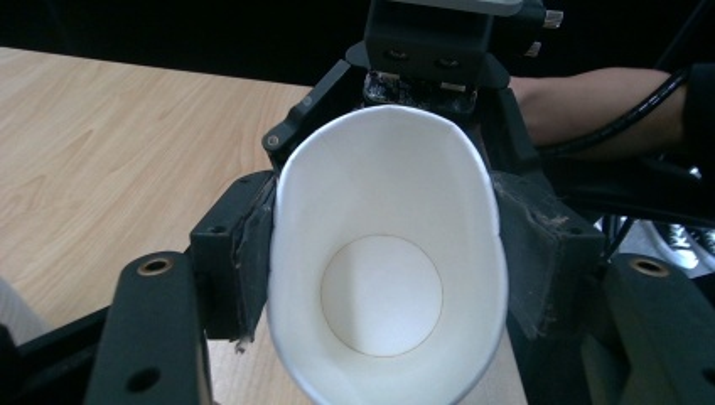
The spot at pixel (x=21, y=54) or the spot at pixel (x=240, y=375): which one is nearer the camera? the spot at pixel (x=240, y=375)
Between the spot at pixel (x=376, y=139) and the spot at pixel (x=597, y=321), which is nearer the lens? the spot at pixel (x=597, y=321)
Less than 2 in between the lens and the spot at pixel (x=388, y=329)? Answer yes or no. no
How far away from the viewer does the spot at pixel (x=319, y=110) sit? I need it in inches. about 6.5 in
